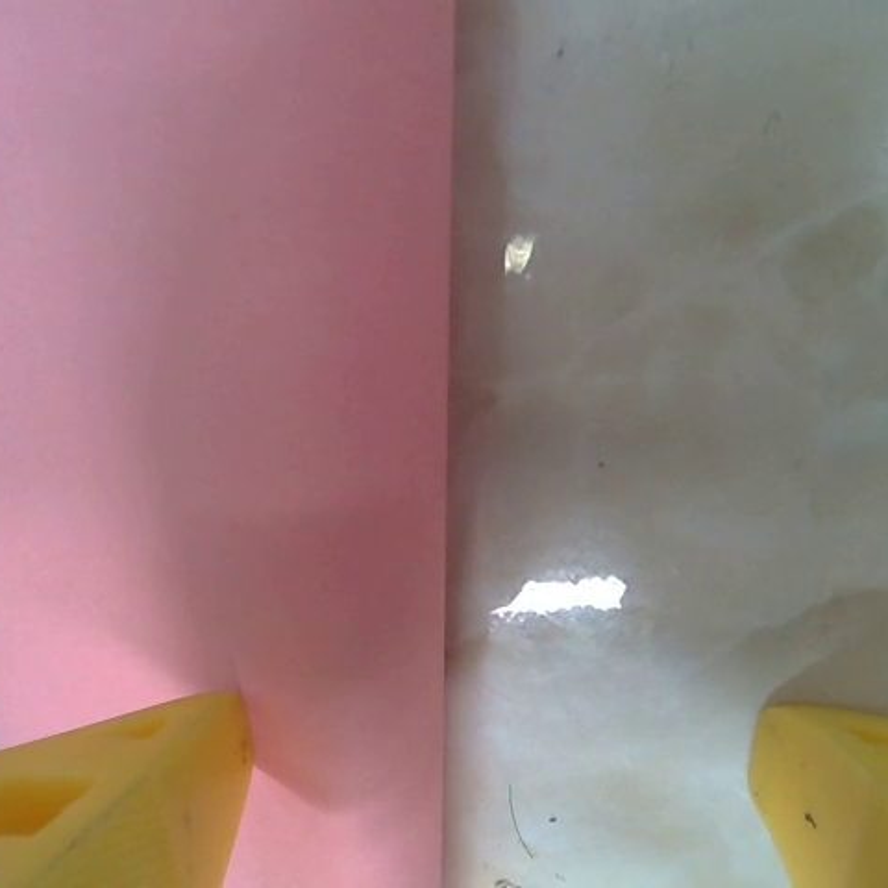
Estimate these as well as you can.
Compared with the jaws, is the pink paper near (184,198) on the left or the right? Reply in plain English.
Left, as far as I can tell.
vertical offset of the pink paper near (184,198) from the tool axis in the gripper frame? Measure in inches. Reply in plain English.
Go 2.5 inches up.
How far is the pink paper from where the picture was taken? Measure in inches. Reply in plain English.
Roughly 3.1 inches from the viewpoint.
